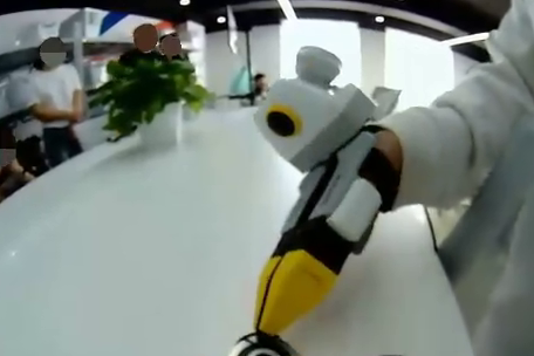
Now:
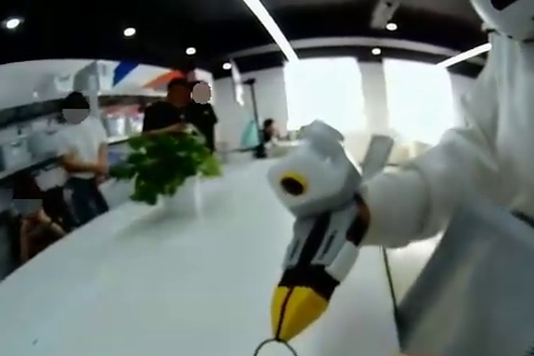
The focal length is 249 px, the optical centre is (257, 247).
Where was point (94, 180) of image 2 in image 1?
[69, 128]
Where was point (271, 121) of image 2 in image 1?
[262, 76]
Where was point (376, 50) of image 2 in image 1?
[379, 19]
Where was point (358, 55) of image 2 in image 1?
[361, 21]
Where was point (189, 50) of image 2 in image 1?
[182, 1]
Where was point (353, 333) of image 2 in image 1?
[395, 276]
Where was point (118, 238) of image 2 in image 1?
[85, 173]
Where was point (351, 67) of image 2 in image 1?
[352, 31]
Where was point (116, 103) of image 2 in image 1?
[102, 52]
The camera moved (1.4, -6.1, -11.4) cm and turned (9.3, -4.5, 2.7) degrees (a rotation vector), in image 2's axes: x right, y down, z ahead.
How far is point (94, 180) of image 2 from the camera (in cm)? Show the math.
In image 1: (69, 128)
Lens distortion: too large to triangulate
Depth ≈ 150.5 cm
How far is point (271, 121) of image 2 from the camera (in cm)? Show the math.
In image 1: (262, 76)
Lens distortion: too large to triangulate
Depth ≈ 410.2 cm
